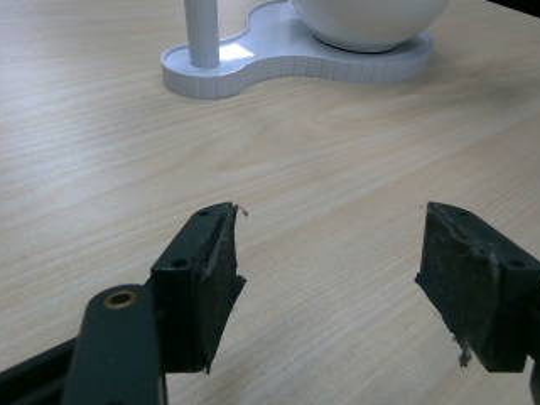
<question>What's the range from the camera to the stand at pixel (280, 58)?
A. 157 mm
B. 94 mm
C. 264 mm</question>
<answer>C. 264 mm</answer>
<question>distance camera the surface at (464, 144)
A. 48 mm
B. 221 mm
C. 22 mm
D. 103 mm</question>
<answer>B. 221 mm</answer>
<question>Estimate the distance that separates the stand at pixel (280, 58) and the surface at (301, 240).
A. 162 mm
B. 110 mm</question>
<answer>A. 162 mm</answer>
<question>In three-dimensional space, how far apart are the surface at (375, 363) and the surface at (31, 166)?
A. 175 mm
B. 89 mm
C. 45 mm
D. 345 mm</question>
<answer>A. 175 mm</answer>
<question>Please estimate how far the surface at (394, 129) lies from the surface at (194, 164).
A. 126 mm
B. 61 mm</question>
<answer>A. 126 mm</answer>
<question>camera distance: the surface at (375, 363) less than the surface at (394, 129)?
A. No
B. Yes</question>
<answer>B. Yes</answer>
